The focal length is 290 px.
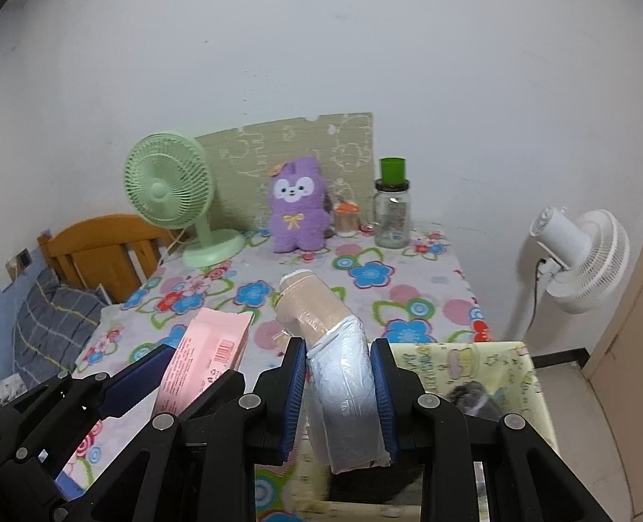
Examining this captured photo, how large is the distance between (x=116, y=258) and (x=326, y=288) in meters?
1.044

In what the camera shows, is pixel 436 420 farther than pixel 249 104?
No

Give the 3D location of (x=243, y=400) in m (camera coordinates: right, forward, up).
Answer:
(-0.024, 0.076, -0.041)

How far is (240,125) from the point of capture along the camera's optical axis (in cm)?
63.3

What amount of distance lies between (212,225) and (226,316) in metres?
0.700

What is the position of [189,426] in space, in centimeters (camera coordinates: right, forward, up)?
(-4.0, 6.9, -4.9)

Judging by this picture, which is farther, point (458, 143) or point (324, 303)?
point (458, 143)

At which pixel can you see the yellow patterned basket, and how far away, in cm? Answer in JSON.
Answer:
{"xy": [484, 359], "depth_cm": 22.7}

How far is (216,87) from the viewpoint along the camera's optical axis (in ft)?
1.910

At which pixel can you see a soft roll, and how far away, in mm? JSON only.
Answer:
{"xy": [335, 352], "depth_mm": 109}

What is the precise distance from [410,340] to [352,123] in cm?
49.1

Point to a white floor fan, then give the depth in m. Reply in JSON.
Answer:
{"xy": [577, 259], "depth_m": 0.475}

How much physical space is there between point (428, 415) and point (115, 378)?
0.433 feet

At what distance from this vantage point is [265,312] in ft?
1.512

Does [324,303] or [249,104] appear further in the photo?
[249,104]

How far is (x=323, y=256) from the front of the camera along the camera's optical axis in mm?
598

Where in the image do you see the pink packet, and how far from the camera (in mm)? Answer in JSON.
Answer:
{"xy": [205, 352], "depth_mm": 133}

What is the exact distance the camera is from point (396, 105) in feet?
1.863

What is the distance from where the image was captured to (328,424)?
9.7 cm

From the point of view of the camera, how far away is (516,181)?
600 millimetres

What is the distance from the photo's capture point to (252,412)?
0.235 feet
